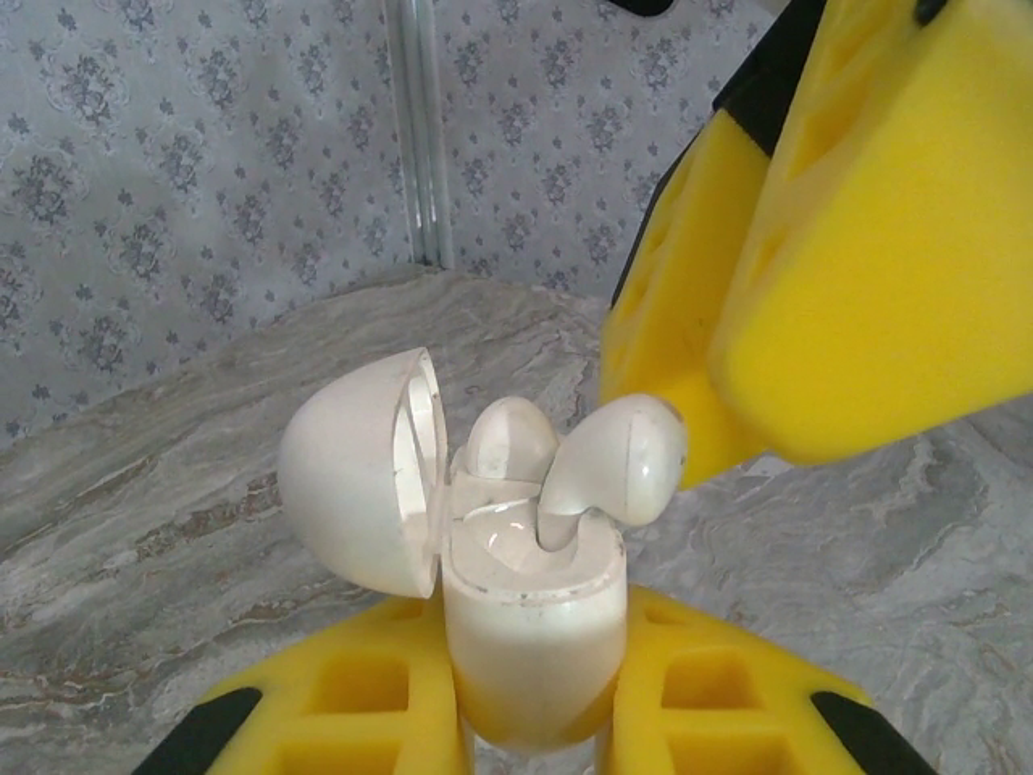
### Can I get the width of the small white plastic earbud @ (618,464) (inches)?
around 0.7 inches

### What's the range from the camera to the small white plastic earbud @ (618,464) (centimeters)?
around 6.7 centimeters

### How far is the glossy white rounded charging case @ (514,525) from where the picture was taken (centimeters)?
around 7.3 centimeters

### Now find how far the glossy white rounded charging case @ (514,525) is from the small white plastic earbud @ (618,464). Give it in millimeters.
around 15 millimeters

